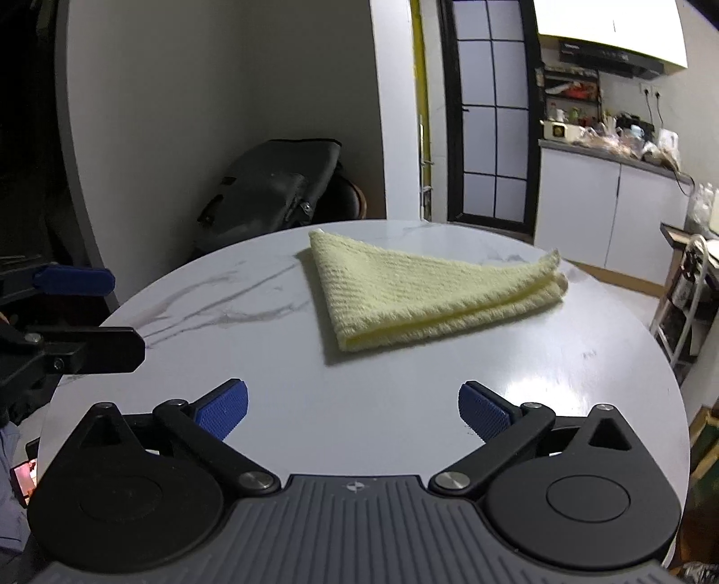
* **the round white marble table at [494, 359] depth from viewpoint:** 0.22 metres
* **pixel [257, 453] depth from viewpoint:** 0.17 metres
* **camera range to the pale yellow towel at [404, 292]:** 0.29 metres
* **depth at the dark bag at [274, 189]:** 0.77 metres
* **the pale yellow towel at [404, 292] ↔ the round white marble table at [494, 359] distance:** 0.10 metres
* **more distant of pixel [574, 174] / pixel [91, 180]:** Pixel [574, 174]
